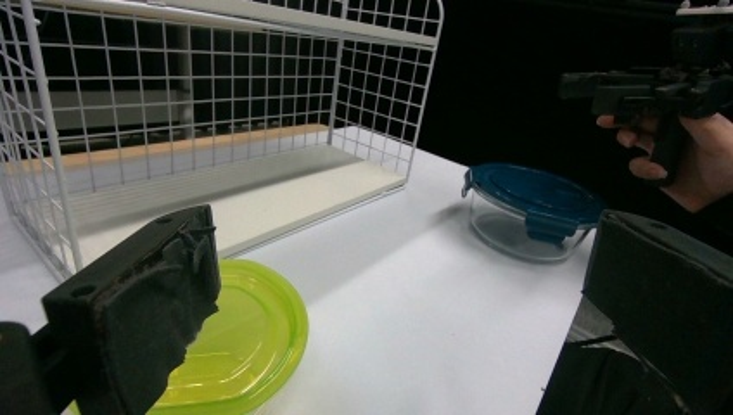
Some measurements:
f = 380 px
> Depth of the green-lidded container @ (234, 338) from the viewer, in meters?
Approximately 0.178m
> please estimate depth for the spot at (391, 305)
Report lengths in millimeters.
Approximately 308mm
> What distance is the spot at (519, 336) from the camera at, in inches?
Approximately 11.7in
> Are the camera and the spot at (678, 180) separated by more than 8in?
Yep
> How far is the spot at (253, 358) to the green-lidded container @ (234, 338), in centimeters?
Approximately 1.7cm
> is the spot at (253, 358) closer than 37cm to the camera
Yep
